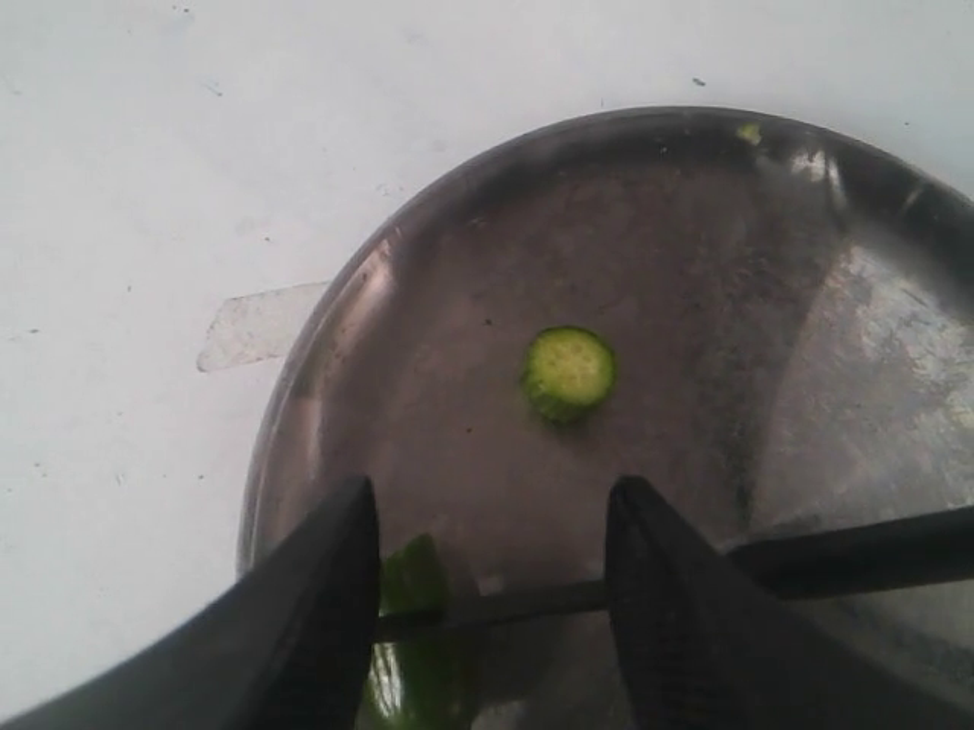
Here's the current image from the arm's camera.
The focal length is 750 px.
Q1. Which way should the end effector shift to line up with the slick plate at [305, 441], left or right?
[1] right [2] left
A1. 2

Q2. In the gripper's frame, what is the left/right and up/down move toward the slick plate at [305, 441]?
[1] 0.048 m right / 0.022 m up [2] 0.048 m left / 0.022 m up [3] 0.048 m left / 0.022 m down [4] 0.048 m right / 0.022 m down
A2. 3

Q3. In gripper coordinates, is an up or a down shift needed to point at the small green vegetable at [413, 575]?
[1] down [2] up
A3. 1

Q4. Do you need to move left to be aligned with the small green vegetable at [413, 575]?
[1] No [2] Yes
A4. 2

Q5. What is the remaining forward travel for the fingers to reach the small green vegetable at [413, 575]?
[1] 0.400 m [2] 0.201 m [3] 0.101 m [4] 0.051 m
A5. 4

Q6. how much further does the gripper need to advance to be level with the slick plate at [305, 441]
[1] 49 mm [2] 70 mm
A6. 2

